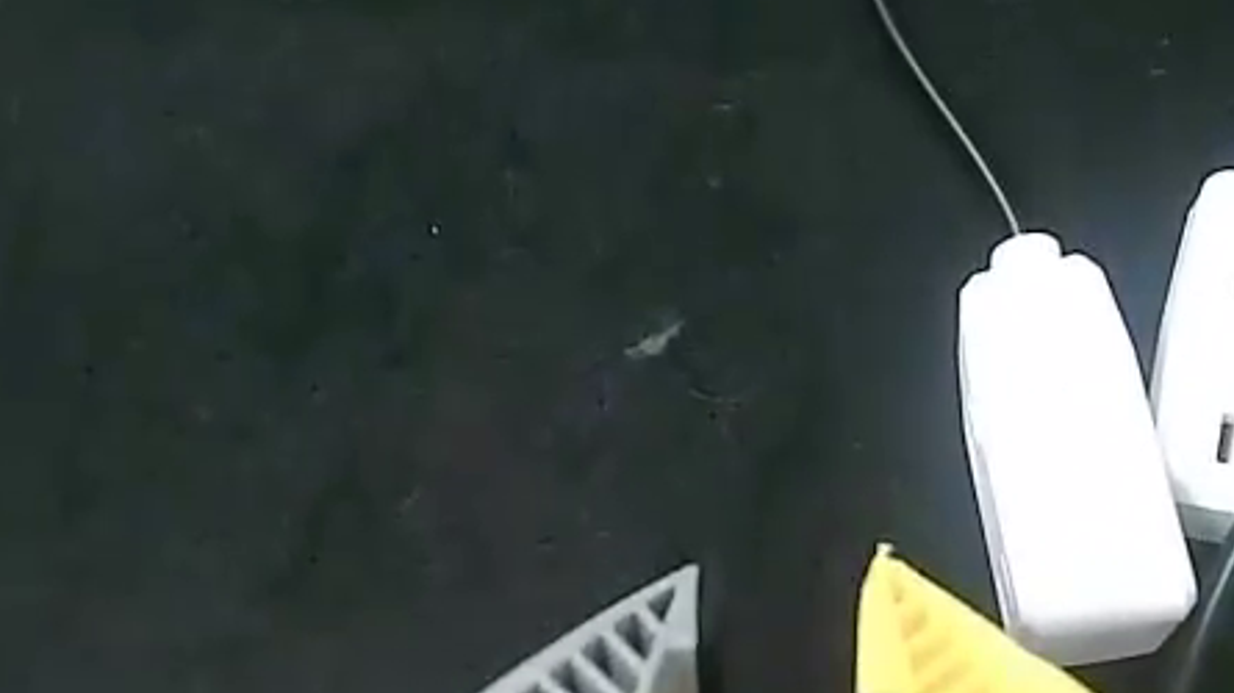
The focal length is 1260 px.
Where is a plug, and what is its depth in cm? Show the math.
Position in the image: (1093, 575)
Opposite edges: (1009, 241), (1113, 658)
Size in pixels = √((1113 − 1009)² + (658 − 241)²) = 430 px
Real size ≈ 5.3 cm
Depth = focal length × real size / size in pixels = 1260 × 5.3 / 430 = 15.5 cm
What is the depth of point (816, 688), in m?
0.166
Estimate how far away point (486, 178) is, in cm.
19.4
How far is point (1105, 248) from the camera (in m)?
0.181
